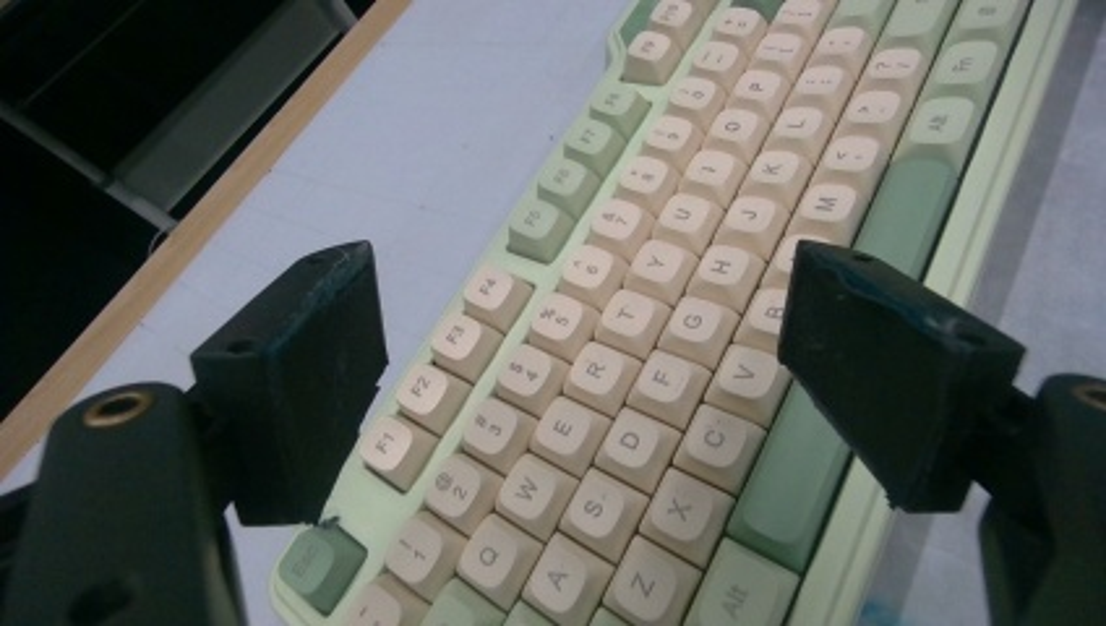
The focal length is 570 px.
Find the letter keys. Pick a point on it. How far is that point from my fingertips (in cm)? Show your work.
Where the fingertips would meet: at (578, 289), depth ~ 10.8 cm
Letter keys: at (614, 392), depth ~ 15.6 cm
Forward = object depth - fingertip depth = 15.6 - 10.8 = 4.8 cm
Right of the fingertips ~ 1.2 cm
Down from the fingertips ~ 2.6 cm
Total distance = sqrt(forward**2 + right**2 + down**2) = sqrt(4.8**2 + 1.2**2 + 2.6**2) = 5.6 cm
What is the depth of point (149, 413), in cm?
6.8
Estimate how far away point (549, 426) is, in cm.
15.6
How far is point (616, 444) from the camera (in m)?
0.15
